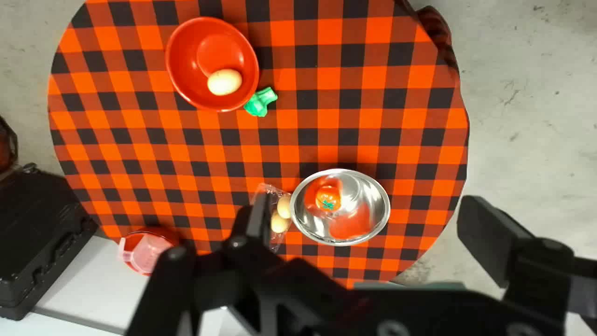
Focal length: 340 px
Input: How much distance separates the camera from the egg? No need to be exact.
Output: About 61 centimeters
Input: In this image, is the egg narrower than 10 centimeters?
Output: Yes
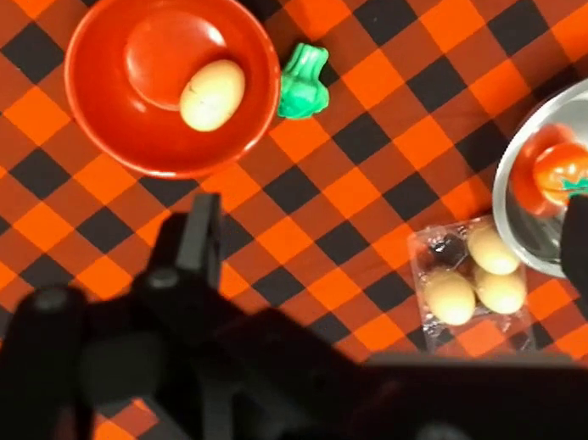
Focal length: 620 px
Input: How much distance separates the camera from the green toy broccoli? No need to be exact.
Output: About 49 centimeters
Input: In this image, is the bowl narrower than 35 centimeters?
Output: Yes
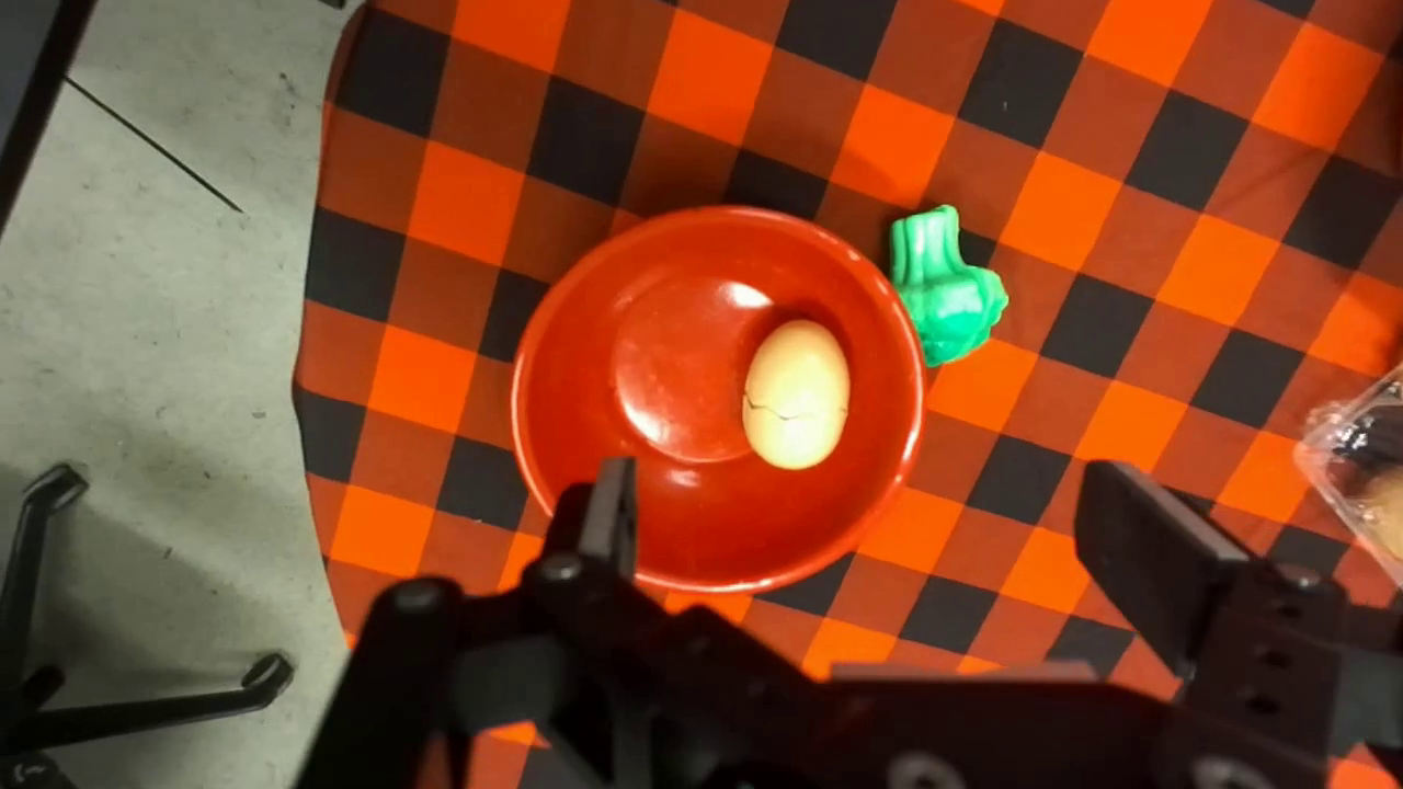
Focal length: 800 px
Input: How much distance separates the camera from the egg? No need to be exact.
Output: About 33 centimeters
